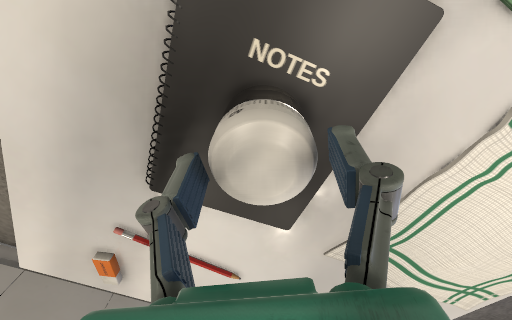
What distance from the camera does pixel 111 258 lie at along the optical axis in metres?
0.284

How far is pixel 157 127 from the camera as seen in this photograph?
0.187 metres

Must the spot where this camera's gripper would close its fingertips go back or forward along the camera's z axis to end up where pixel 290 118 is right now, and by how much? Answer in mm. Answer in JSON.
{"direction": "back", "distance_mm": 19}

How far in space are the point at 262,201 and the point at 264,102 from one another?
0.186ft

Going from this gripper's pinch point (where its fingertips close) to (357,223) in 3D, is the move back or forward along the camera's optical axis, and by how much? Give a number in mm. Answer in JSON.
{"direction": "back", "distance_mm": 60}

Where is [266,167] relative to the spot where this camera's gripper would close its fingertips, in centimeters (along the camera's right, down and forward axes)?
(0.1, 0.2, -1.3)

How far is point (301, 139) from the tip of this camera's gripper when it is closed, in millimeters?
29

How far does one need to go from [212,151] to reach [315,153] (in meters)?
0.055

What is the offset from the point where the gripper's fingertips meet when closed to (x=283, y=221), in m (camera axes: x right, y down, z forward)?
(0.024, 0.062, 0.100)

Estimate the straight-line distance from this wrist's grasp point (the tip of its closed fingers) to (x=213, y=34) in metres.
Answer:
0.087

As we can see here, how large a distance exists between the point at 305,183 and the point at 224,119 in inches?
2.26

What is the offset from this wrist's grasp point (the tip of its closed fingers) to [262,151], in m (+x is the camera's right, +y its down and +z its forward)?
(-0.001, -0.006, -0.018)

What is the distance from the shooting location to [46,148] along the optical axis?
203 mm

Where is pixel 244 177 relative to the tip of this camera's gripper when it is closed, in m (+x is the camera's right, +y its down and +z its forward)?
(-0.011, 0.007, -0.009)

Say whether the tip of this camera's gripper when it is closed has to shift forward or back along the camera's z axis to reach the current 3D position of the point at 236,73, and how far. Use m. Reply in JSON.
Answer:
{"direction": "forward", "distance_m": 0.022}

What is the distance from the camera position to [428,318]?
0.033m

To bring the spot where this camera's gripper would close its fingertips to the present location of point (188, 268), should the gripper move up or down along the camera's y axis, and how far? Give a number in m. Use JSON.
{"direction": "down", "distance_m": 0.041}

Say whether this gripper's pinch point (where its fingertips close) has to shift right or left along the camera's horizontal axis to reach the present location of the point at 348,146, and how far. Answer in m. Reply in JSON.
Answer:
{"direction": "right", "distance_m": 0.038}

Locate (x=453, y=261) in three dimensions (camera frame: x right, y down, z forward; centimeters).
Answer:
(24.4, 12.5, 26.9)

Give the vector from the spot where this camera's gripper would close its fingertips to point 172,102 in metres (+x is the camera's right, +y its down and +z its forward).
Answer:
(-0.066, -0.045, 0.035)
